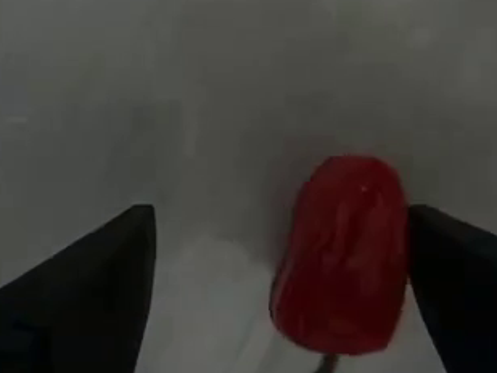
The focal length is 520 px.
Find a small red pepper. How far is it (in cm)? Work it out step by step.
Location: (345, 251)
Edges: (283, 256), (406, 287)
Size in pixels = √((406 − 283)² + (287 − 256)²) = 127 px
Real size ≈ 2.5 cm
Depth = focal length × real size / size in pixels = 520 × 2.5 / 127 = 10.2 cm
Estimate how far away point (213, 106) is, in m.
0.128
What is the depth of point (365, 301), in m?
0.101
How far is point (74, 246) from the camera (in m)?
0.083
